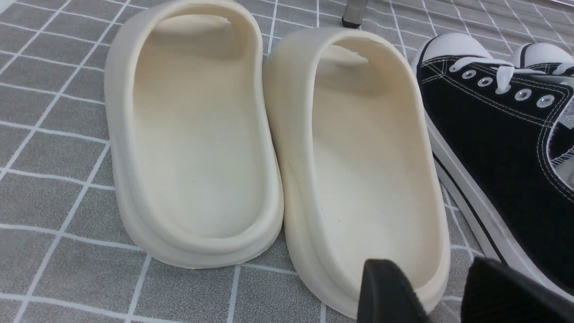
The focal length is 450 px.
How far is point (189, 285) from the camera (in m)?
0.23
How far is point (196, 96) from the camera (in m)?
0.30
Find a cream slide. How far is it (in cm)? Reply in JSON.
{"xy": [197, 174], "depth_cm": 25.8}
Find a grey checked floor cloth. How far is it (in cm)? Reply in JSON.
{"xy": [61, 292], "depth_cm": 21.4}
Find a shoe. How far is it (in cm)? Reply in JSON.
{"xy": [498, 107], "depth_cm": 28.3}
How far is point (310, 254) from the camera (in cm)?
22.9
